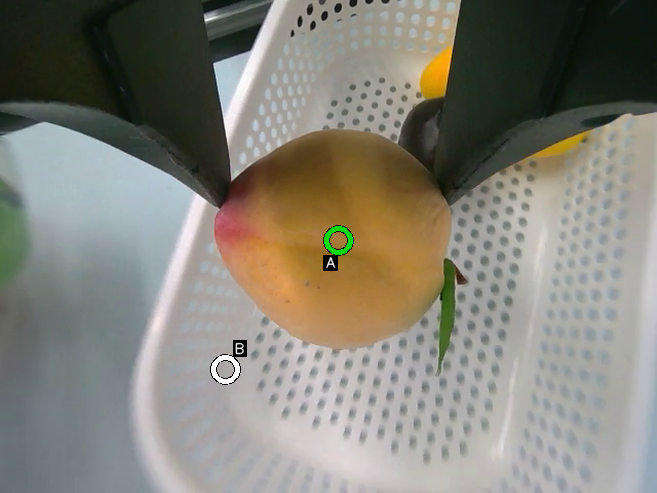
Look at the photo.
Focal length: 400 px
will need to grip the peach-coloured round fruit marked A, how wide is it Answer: About 7.0 cm.
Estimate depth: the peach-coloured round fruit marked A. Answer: The camera is 11.5 cm from the peach-coloured round fruit marked A.
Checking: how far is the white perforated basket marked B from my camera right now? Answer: Depth: 26.6 cm.
